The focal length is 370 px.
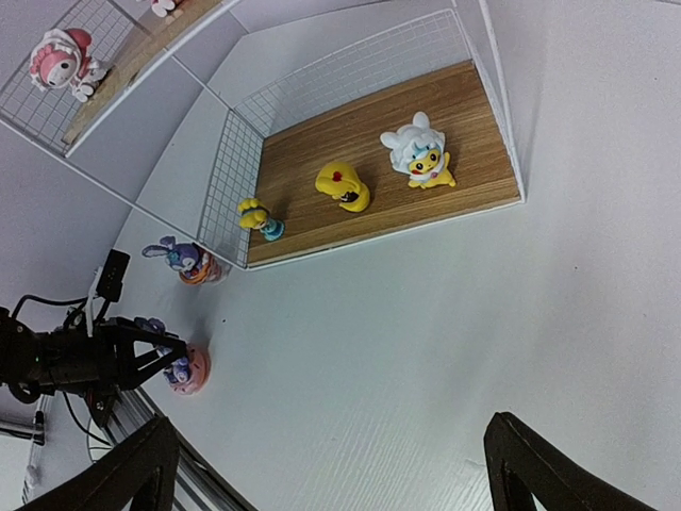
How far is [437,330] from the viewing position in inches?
11.01

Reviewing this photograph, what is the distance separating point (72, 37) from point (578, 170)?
403mm

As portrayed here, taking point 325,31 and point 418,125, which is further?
point 325,31

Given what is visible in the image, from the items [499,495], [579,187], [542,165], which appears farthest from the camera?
[542,165]

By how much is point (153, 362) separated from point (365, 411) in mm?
231

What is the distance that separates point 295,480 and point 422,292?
20.5 cm

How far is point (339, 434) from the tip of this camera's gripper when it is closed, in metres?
0.217

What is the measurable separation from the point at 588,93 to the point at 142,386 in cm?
64.8

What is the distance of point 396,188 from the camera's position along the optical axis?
1.103 ft

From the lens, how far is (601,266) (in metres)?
0.227

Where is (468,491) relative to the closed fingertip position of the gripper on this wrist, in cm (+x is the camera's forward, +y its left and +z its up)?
(12.4, -10.0, -12.0)

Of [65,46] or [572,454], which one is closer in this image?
[65,46]

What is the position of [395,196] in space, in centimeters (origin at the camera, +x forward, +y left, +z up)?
(33.4, -5.8, 5.6)

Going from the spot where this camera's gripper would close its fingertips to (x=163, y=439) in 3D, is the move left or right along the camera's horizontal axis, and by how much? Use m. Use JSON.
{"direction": "left", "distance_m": 0.047}

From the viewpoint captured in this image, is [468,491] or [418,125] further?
[418,125]

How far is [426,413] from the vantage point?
0.258 meters

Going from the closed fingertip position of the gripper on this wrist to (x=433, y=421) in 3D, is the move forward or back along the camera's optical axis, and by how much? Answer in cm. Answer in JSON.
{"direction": "forward", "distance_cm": 16.0}

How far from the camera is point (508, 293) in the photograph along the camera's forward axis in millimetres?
261

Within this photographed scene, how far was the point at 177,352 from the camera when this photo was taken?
0.365 meters

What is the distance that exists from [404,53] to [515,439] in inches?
18.05

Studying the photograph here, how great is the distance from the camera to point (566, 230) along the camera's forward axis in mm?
251

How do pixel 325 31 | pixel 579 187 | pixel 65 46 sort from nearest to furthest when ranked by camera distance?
pixel 65 46
pixel 579 187
pixel 325 31

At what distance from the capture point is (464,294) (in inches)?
11.00

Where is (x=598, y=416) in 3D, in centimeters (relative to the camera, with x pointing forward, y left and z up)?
(19.1, -18.5, -11.1)

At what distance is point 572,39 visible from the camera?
0.303m

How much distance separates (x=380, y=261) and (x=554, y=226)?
15.7cm

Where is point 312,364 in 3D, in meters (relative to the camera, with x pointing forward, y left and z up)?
(0.326, 0.019, -0.099)
